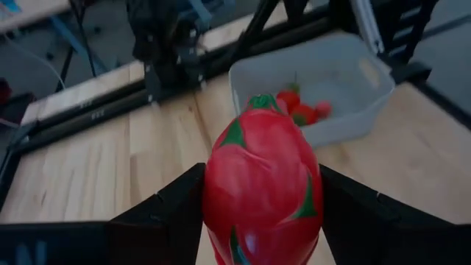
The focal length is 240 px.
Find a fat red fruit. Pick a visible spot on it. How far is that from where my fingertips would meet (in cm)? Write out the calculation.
Where the fingertips would meet: pixel (259, 176), depth ≈ 11.0 cm
Fat red fruit: pixel (263, 193), depth ≈ 7.9 cm
Forward = object depth - fingertip depth = 7.9 - 11.0 = -3.1 cm
Right of the fingertips ≈ -0.2 cm
Down from the fingertips ≈ 0.0 cm
Distance = sqrt(forward^2 + right^2 + down^2) = sqrt((-3.1)^2 + (-0.2)^2 + 0.0^2) = 3.1 cm
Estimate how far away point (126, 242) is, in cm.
4.2
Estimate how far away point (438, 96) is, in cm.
34.6
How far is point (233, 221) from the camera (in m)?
0.081
